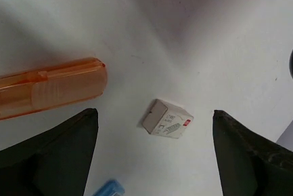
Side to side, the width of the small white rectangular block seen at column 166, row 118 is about 3.5 cm.
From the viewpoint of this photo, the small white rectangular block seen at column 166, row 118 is 24.6 cm away.
